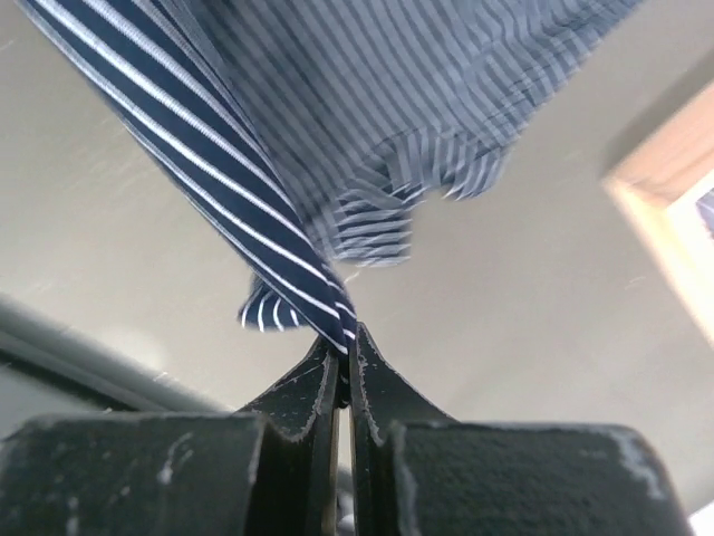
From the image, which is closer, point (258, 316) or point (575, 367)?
point (258, 316)

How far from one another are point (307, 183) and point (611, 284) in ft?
0.697

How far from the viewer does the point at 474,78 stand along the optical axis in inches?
8.10

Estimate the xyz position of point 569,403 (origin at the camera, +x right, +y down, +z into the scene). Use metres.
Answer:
(0.166, 0.103, 0.339)

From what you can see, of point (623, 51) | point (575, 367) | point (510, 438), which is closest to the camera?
point (510, 438)

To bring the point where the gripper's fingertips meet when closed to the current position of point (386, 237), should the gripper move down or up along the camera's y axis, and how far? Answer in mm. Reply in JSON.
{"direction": "up", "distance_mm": 39}

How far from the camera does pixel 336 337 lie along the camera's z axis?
0.401ft

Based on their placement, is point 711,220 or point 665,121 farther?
point 665,121

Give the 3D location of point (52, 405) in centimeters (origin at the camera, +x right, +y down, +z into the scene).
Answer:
(-17.7, 7.8, 25.2)

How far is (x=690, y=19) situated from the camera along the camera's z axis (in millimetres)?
213

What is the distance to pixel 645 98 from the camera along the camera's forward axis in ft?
0.749

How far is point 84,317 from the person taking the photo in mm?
231

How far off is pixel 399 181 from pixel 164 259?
127 millimetres

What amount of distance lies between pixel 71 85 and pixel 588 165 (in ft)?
0.839

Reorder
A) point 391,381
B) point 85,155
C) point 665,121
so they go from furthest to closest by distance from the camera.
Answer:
point 665,121, point 85,155, point 391,381

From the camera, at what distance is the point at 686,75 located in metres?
0.226

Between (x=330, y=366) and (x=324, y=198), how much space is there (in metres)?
0.129

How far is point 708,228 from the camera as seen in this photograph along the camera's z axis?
216 millimetres

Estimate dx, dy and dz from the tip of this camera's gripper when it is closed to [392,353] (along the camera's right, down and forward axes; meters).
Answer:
(0.026, 0.032, 0.132)

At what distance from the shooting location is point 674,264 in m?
0.256

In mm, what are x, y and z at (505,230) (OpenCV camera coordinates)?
(86, -24, 252)

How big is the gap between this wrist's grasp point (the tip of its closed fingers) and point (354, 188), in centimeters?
9.2

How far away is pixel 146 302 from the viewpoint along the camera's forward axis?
0.765ft

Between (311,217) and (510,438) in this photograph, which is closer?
(510,438)

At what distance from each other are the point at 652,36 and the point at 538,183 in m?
0.086

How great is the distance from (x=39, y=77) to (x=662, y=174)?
0.287m

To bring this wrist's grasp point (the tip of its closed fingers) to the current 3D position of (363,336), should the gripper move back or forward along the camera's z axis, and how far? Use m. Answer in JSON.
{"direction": "back", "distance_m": 0.023}
